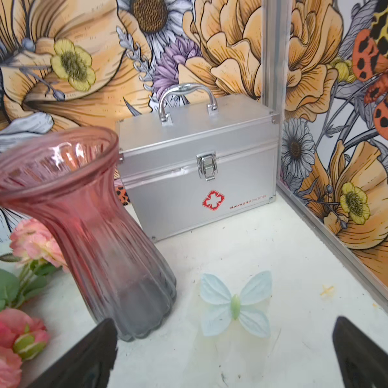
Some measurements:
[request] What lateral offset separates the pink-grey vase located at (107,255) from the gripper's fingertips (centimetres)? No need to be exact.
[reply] left by 11
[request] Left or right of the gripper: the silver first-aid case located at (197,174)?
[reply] left
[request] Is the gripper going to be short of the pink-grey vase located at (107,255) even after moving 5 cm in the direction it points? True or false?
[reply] True
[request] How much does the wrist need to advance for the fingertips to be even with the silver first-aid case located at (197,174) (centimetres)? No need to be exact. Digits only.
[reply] 26
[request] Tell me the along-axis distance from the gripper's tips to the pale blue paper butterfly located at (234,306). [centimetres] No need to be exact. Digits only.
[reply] 14
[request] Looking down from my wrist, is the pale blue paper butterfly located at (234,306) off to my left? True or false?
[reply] False
